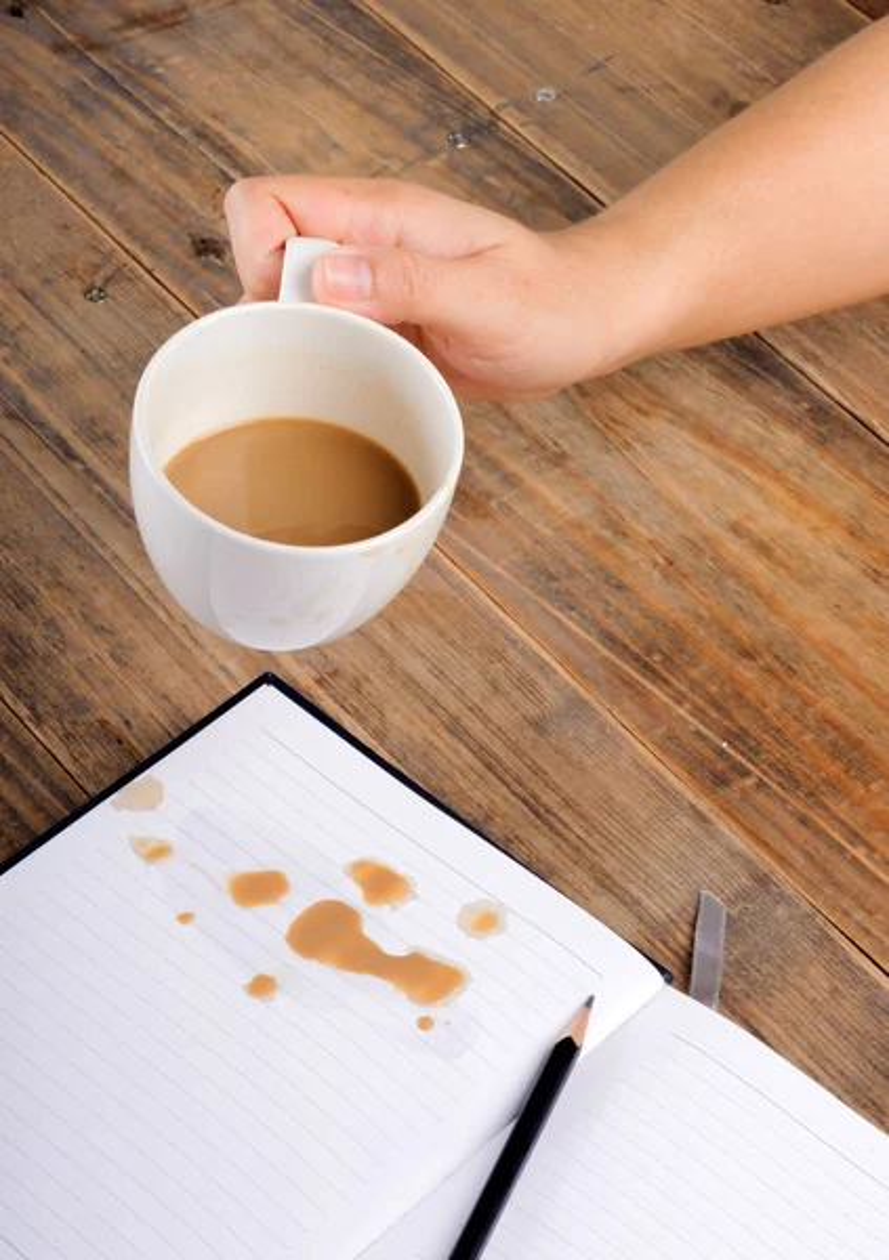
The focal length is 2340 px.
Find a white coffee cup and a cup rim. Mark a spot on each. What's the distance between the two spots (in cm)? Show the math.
White coffee cup: at (291, 385), depth ≈ 66.2 cm
Cup rim: at (335, 318), depth ≈ 64.5 cm
Offset in the image plane ≈ 2.1 cm
Depth offset = 66.2 - 64.5 = 1.7 cm
Straight-line distance = √(offset in the image plane² + depth offset²) = √(2.1² + 1.7²) = 2.7 cm
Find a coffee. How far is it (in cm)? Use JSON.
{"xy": [295, 481], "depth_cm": 66.0}
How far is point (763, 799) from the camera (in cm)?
74.4
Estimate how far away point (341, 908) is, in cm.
68.4
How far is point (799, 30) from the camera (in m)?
0.944
